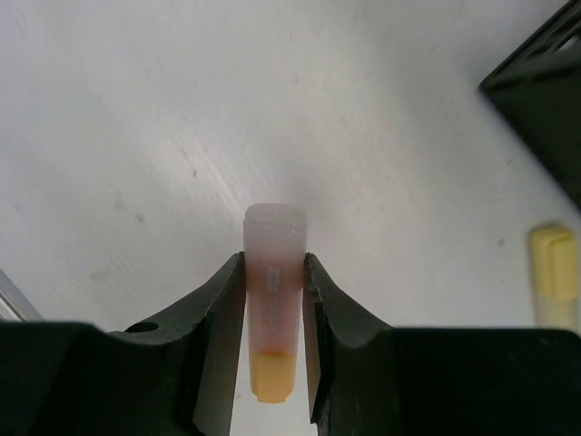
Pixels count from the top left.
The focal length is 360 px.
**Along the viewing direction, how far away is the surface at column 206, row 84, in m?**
0.214 m

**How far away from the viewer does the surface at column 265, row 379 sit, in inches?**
6.6 in

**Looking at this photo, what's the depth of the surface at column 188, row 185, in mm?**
230 mm

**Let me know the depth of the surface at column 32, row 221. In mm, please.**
237 mm

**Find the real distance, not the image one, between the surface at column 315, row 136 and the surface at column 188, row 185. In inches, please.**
3.4 in

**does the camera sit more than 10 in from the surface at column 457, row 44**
no

